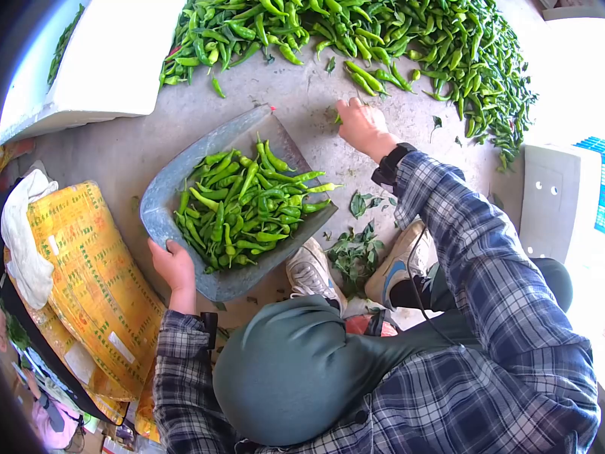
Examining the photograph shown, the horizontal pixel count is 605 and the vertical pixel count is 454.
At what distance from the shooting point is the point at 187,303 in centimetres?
34.0

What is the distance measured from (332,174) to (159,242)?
1.226ft

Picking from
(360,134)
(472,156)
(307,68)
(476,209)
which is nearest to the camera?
(476,209)

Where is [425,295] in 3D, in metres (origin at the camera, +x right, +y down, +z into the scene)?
(0.256, 0.144, 0.425)

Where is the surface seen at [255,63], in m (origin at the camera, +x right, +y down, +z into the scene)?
(-0.108, -0.339, 0.391)

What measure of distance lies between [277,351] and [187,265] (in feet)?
0.926

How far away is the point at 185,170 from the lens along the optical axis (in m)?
0.413

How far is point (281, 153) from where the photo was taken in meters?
0.457

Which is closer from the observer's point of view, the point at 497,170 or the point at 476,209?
the point at 476,209

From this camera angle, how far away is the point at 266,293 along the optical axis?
0.565 meters

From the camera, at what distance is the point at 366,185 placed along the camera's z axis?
49.5cm

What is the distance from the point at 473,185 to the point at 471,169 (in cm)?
5.0

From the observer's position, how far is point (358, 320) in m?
0.605

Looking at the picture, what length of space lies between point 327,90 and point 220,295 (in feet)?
1.556

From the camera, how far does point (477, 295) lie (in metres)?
0.181

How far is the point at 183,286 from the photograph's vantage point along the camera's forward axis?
0.350m

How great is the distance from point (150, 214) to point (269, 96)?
0.331 meters

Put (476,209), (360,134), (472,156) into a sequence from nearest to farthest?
(476,209) → (360,134) → (472,156)

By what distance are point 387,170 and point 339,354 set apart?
0.904 feet

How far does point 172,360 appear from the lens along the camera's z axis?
0.847 ft

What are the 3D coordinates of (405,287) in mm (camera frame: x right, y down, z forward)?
(239, 141, 495)

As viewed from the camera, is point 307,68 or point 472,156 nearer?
point 307,68

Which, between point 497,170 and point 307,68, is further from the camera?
point 497,170
